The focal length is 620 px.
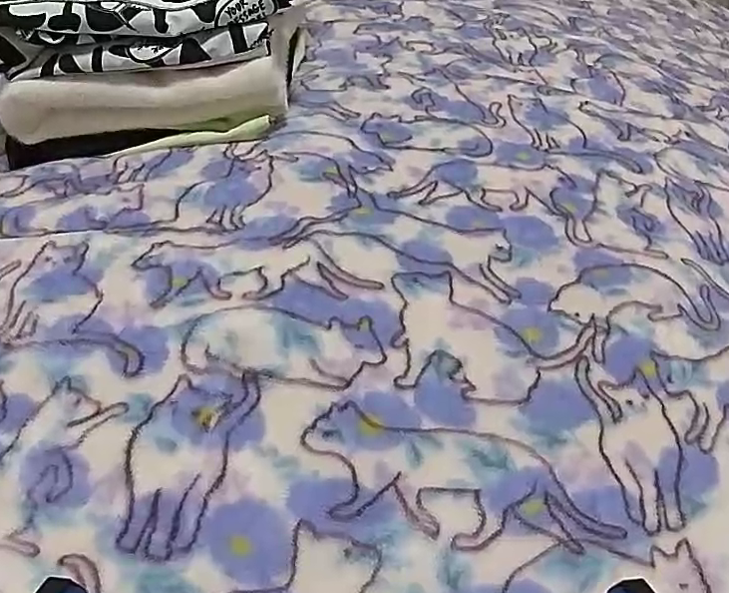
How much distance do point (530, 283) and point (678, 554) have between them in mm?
225

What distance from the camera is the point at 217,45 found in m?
0.53

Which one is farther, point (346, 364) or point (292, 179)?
point (292, 179)

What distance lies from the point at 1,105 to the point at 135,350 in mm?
339

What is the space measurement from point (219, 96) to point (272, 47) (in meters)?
0.07

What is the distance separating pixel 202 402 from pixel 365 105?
39.9 centimetres

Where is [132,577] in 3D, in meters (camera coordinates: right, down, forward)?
(-0.112, 0.131, 0.255)

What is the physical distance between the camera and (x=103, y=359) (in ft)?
1.19

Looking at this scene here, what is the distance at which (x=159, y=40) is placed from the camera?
0.52m

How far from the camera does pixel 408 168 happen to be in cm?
54.4

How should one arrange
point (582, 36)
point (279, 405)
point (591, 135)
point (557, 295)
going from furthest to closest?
point (582, 36) > point (591, 135) > point (557, 295) > point (279, 405)

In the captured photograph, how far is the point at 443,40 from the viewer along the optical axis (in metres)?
0.76

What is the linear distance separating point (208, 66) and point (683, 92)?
2.019 feet

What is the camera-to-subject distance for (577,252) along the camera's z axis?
0.48 m

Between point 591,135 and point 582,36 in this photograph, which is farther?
point 582,36

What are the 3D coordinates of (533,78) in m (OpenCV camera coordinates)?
(0.204, -0.273, 0.701)

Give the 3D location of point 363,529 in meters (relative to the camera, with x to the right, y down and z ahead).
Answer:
(0.000, 0.114, 0.286)

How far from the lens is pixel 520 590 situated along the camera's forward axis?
264 mm

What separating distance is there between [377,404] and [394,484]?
0.179 feet

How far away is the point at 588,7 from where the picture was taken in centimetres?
95.2

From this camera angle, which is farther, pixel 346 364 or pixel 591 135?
pixel 591 135

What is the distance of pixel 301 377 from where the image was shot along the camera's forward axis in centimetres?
35.9

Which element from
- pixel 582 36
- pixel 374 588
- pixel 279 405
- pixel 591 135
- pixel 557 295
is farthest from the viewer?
pixel 582 36
